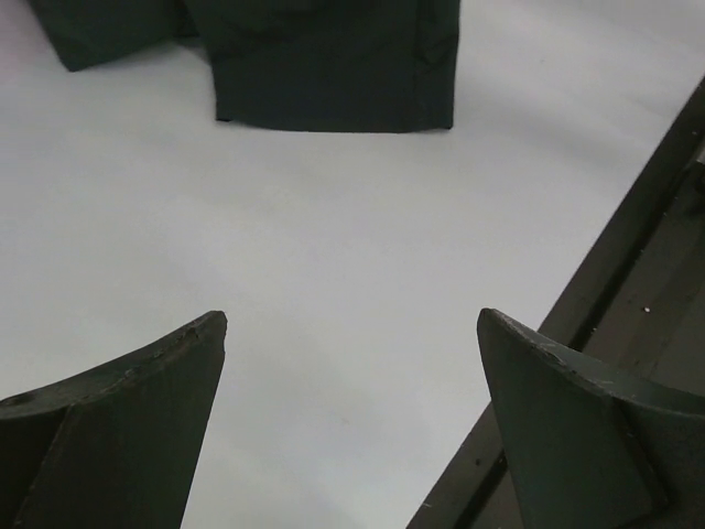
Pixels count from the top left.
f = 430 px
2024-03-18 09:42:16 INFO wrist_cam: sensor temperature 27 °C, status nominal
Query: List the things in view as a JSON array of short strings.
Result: ["dark folded fabric", "white surface", "two dark gripper fingers", "dark rail along the edge"]
Query: What distance separates the tabletop at <332, 220> from the camera in inches? Format: JSON
Result: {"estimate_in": 18.2}
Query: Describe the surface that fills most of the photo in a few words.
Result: A smooth, plain white surface
Query: How far off is the spot at pixel <544, 68> from whoever took this picture in inches? Format: JSON
Result: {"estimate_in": 20.4}
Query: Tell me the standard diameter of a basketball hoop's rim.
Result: A standard basketball rim is 18 inches (about 46 cm) in diameter.
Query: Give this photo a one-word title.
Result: Fabric
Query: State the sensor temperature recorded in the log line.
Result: The log line records a sensor temperature of 27 °C.
